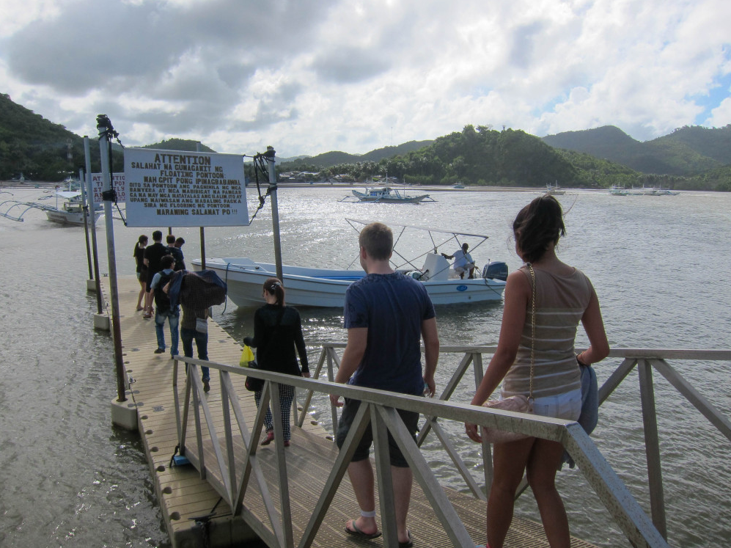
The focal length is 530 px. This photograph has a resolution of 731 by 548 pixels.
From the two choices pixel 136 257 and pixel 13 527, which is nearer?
pixel 13 527

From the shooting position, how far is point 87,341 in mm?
12049

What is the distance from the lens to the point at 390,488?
7.03ft

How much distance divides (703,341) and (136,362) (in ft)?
42.3

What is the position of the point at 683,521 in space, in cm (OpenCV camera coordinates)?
(361, 280, 599)

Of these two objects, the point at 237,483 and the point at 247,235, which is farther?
the point at 247,235

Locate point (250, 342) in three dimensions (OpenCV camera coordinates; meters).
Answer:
(-1.05, 0.62, 4.84)

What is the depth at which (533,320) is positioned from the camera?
6.95ft

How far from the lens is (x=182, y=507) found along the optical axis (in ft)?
14.8

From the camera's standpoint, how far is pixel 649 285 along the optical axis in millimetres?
20462

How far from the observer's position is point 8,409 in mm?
8075

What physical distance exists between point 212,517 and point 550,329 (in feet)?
11.2

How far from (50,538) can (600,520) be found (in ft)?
18.5

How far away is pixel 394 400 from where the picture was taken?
1.95 m

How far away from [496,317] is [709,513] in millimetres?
10368

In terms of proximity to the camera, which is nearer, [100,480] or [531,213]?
[531,213]

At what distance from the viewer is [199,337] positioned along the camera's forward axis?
7015 mm

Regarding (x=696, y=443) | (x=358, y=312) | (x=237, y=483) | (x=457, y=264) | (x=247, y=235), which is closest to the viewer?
(x=358, y=312)

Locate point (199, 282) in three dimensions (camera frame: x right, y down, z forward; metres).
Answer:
(-2.10, 0.11, 6.72)

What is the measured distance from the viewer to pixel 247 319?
15.7 meters

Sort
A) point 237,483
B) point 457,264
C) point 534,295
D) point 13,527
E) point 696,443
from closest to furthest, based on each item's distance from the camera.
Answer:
point 534,295 < point 237,483 < point 13,527 < point 696,443 < point 457,264

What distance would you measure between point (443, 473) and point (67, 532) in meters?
4.22

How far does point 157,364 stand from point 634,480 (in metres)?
7.08
